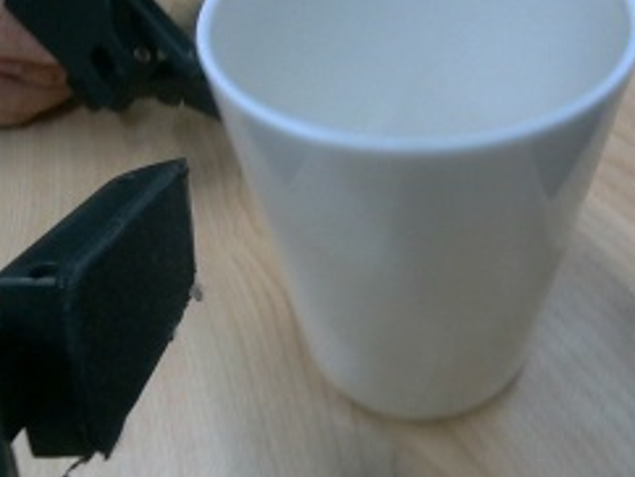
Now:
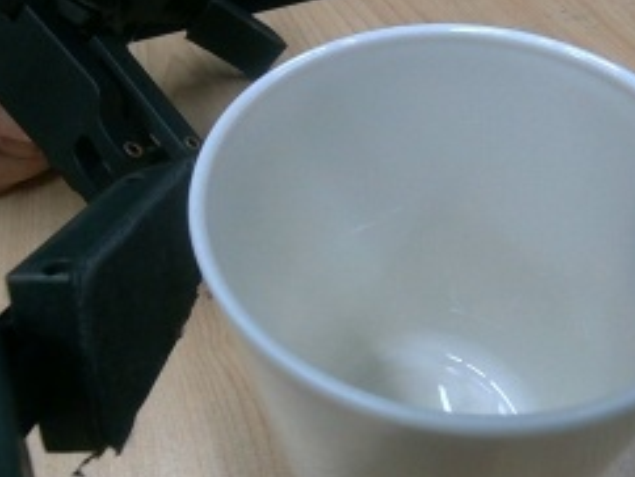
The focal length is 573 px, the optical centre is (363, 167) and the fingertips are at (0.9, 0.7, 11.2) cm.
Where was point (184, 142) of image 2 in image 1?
[188, 55]
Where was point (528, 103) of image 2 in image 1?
out of view
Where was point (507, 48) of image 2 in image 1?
out of view
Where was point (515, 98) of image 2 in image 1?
out of view
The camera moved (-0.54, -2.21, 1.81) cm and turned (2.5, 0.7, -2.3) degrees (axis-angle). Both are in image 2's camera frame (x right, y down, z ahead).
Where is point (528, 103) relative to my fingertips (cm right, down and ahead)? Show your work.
In image 1: out of view, so can't triangulate
Depth by eye ≈ 9.6 cm
Right of the camera = (x - centre x) · depth / focal length = (528 - 363) · 9.6 / 573 = 2.8 cm
Down from the camera = (y - centre y) · depth / focal length = (103 - 167) · 9.6 / 573 = -1.1 cm
From the fingertips = (right, down, depth) - fingertips = (2.8, -1.1, 9.6) - (0.9, 0.7, 11.2) = (1.9, -1.8, -1.6) cm
Between the fingers? no
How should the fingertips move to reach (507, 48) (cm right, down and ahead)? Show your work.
In image 1: out of view, so can't triangulate
Depth by eye ≈ 9.3 cm
Right of the camera = (x - centre x) · depth / focal length = (507 - 363) · 9.3 / 573 = 2.3 cm
Down from the camera = (y - centre y) · depth / focal length = (48 - 167) · 9.3 / 573 = -1.9 cm
From the fingertips = (right, down, depth) - fingertips = (2.3, -1.9, 9.3) - (0.9, 0.7, 11.2) = (1.4, -2.6, -1.9) cm
Between the fingers? no
